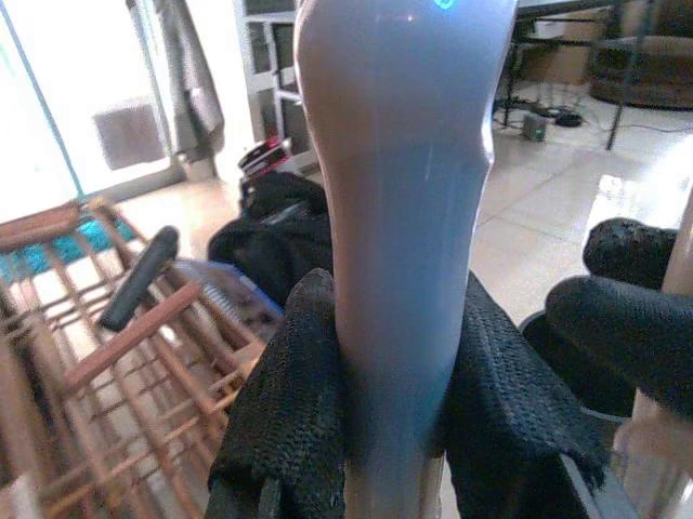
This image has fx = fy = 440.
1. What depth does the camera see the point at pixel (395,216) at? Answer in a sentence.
The camera is separated from the point at pixel (395,216) by 6 cm.
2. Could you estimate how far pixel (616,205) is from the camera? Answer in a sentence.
Relative to the camera, pixel (616,205) sits at a depth of 141 cm.
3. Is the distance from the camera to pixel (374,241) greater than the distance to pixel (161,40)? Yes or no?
No
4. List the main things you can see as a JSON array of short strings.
["glossy pale handle-like object", "black gripper fingers", "brown slatted rack", "black soft bundle", "grey hanging cloth", "tiled floor"]
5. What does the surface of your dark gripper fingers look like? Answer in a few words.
black with a fine bumpy texture
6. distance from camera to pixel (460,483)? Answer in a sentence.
The distance from the camera to pixel (460,483) is 6 cm.
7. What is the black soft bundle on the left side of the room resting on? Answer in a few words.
the floor
